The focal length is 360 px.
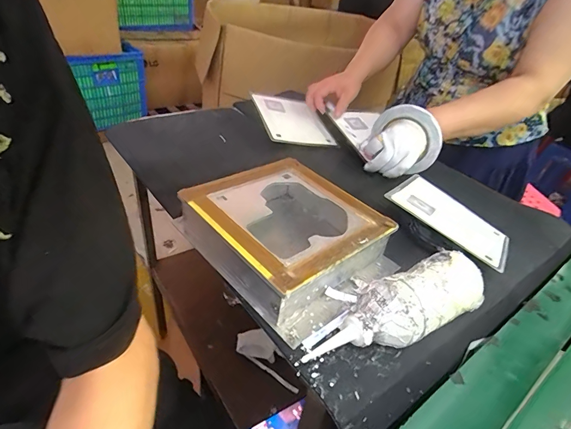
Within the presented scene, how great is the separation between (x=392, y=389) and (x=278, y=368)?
1.503ft

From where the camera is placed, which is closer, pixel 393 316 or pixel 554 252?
pixel 393 316

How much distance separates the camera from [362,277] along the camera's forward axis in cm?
45.7

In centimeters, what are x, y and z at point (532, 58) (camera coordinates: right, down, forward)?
(52.1, -32.8, 76.4)

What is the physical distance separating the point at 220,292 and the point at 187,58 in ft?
5.201

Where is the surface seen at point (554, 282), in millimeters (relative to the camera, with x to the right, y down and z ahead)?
(347, 87, 467)

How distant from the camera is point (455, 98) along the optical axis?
0.748m

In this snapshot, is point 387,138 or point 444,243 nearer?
point 444,243

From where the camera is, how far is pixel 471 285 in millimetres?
392

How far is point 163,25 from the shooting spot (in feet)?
7.006

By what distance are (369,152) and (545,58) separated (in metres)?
0.440

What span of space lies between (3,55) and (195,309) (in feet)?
2.527

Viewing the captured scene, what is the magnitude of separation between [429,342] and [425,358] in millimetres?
19

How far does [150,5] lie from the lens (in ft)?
6.787

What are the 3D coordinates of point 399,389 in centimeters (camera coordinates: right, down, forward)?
(11.2, 17.2, 35.5)

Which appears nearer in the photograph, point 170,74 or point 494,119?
point 494,119

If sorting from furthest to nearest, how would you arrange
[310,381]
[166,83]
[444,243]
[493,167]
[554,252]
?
[166,83], [493,167], [554,252], [444,243], [310,381]

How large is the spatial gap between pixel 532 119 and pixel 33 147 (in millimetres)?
863

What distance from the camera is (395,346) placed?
37.4cm

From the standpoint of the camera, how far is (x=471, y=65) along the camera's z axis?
0.683 m

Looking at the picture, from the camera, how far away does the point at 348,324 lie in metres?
0.353

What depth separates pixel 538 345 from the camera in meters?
0.383

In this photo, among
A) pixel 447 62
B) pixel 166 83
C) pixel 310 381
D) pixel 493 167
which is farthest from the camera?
pixel 166 83
